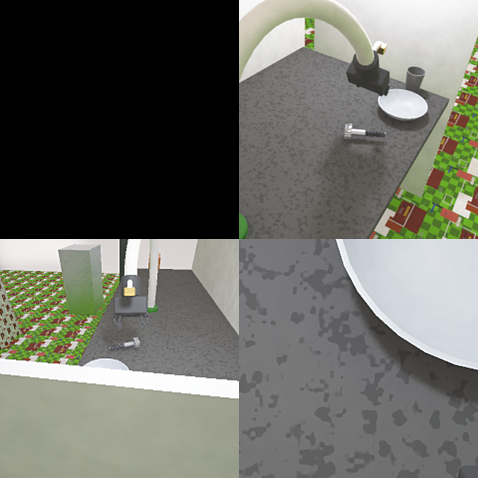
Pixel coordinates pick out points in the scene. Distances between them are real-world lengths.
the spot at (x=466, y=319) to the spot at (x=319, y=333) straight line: 0.082 m
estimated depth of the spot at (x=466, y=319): 0.256 m
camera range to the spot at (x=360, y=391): 0.257 m
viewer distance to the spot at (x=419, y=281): 0.263 m
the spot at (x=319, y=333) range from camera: 0.263 m
